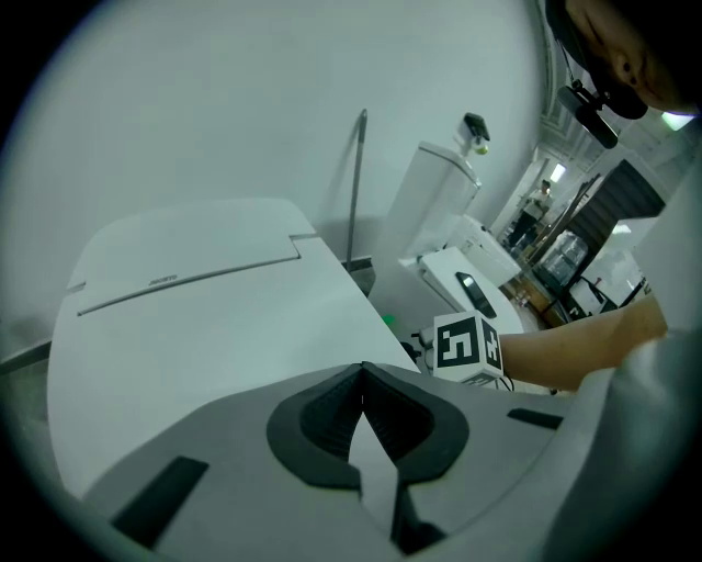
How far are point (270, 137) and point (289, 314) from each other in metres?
0.491

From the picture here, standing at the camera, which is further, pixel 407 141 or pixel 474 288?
pixel 407 141

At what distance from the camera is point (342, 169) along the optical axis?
21.18 inches

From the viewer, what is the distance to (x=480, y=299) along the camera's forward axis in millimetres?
416

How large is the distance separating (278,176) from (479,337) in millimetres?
601

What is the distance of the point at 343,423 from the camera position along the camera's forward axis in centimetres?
7.9

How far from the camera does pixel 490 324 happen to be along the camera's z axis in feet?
0.534

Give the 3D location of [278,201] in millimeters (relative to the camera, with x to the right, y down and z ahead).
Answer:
(-154, -158, 292)

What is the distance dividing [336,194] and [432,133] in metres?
0.578

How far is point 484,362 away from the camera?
0.125 m

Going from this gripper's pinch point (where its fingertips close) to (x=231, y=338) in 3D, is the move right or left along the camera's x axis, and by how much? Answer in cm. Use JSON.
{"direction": "left", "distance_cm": 11.3}

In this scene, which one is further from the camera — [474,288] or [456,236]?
[456,236]

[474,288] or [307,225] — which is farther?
[474,288]

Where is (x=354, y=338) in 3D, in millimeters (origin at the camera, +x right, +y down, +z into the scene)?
(-1, 57, 160)

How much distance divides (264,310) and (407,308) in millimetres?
459

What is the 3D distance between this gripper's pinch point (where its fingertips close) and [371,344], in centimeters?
5.3

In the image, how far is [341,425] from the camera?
0.077 metres

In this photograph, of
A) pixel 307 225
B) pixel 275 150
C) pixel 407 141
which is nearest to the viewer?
pixel 307 225

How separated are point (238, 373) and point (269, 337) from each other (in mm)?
39

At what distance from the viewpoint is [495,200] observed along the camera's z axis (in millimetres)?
1911

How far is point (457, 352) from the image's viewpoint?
0.154 m

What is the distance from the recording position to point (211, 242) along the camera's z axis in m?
0.169

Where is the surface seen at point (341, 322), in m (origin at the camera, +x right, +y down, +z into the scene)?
(-0.015, 0.043, 0.169)

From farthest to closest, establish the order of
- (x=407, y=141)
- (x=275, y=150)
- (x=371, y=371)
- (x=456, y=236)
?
(x=456, y=236) > (x=407, y=141) > (x=275, y=150) > (x=371, y=371)

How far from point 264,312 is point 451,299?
1.378 feet

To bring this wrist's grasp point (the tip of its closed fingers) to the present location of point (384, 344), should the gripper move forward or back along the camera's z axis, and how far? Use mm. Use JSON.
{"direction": "forward", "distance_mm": 56}

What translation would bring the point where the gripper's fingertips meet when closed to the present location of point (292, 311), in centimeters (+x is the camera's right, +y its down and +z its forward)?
(-7.1, -2.4, 4.7)
